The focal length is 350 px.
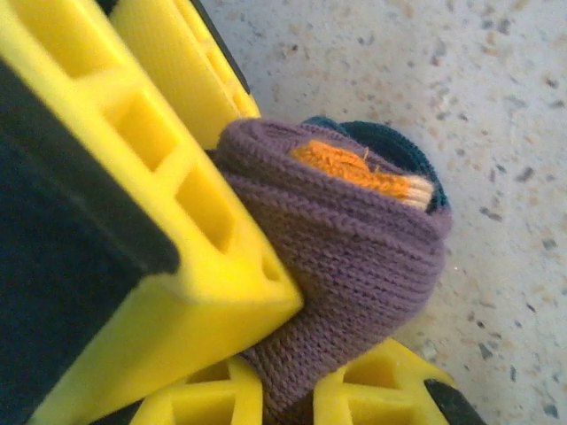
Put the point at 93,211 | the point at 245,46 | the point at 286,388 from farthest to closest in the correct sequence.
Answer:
the point at 245,46 > the point at 286,388 > the point at 93,211

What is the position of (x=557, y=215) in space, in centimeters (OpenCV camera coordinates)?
(6.4, 0.1, 7.9)

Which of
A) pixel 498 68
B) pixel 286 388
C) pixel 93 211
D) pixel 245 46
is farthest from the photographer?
pixel 245 46

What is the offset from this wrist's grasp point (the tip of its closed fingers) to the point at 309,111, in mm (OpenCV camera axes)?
(7, -66, 17)

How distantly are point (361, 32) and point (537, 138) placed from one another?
0.055 metres

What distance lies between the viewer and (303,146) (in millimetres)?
64

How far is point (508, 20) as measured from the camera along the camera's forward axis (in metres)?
0.082

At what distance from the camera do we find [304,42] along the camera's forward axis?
0.109 metres

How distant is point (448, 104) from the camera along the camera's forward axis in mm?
89

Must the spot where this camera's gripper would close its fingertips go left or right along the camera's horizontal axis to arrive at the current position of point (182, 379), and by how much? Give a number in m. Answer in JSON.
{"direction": "left", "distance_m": 0.019}

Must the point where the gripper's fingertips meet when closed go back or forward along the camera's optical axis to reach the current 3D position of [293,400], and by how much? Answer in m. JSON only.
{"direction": "back", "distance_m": 0.036}

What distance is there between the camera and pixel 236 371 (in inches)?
2.51

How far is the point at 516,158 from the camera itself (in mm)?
83

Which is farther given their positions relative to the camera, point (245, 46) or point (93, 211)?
point (245, 46)

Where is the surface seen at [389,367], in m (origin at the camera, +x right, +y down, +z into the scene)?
(0.020, 0.029, 0.065)

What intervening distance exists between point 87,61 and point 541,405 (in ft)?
0.376

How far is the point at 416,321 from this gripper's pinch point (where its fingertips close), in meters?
0.037

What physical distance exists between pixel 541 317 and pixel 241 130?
3.25 inches

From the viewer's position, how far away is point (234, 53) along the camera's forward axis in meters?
0.124

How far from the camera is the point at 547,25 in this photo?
3.07 inches

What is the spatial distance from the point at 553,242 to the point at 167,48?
9.7cm

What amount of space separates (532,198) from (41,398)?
0.099 metres

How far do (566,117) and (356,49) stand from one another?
2.19 inches

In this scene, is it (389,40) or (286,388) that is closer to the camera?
(286,388)

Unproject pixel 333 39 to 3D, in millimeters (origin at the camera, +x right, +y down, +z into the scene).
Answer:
(15, -53, 104)

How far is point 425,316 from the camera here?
95 millimetres
